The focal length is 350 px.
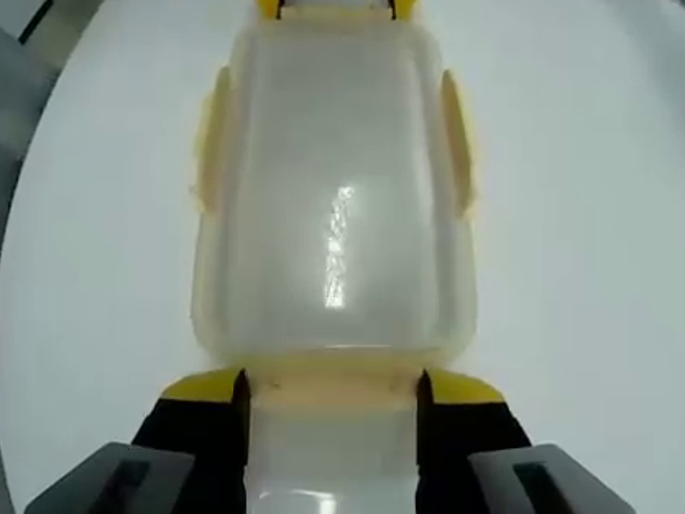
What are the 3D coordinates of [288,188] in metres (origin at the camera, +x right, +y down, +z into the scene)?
(-0.022, -0.027, 0.136)

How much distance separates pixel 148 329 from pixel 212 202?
6.5cm

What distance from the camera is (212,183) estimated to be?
0.436 ft

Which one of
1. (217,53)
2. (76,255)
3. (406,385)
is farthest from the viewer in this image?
(217,53)

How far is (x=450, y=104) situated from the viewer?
0.148 metres

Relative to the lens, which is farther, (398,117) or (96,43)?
(96,43)

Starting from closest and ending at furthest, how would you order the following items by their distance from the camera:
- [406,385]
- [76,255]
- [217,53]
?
1. [406,385]
2. [76,255]
3. [217,53]

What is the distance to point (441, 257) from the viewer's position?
5.32 inches

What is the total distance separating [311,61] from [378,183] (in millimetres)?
71

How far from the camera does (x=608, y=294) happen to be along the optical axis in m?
0.144

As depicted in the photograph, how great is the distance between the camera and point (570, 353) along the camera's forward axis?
13.8 centimetres

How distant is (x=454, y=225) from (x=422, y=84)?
0.071 meters

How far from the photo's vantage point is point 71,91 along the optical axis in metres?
0.160

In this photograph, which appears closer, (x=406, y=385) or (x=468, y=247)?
(x=406, y=385)

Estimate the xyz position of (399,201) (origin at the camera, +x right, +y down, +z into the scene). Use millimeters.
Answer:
(23, -22, 137)

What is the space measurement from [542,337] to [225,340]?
0.452ft

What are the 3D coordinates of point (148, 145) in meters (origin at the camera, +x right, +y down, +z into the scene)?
(-0.100, -0.056, 0.153)

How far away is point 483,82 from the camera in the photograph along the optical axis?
0.542ft

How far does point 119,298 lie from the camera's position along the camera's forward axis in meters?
0.138

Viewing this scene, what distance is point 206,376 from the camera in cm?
9.7

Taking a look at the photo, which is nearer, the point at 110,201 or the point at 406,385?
the point at 406,385

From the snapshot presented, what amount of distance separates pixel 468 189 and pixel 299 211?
0.072 metres

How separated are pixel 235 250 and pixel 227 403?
0.063 meters
